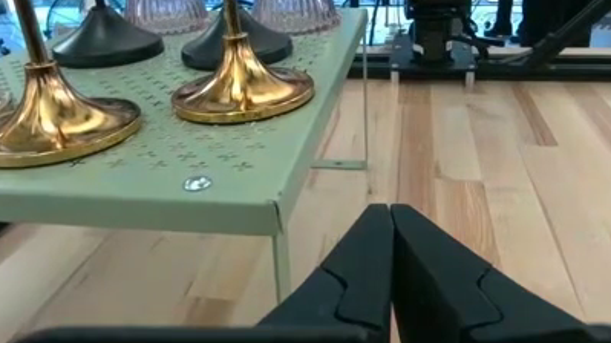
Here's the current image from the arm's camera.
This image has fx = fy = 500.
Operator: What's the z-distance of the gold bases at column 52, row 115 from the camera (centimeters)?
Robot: About 20.4 centimeters
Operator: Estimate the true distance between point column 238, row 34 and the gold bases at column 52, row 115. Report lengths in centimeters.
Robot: About 8.6 centimeters
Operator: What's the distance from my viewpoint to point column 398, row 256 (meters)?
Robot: About 0.087 meters
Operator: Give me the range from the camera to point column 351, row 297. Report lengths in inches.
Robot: About 2.6 inches
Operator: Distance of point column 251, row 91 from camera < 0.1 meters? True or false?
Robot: False
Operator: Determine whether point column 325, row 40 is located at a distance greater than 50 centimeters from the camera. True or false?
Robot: False
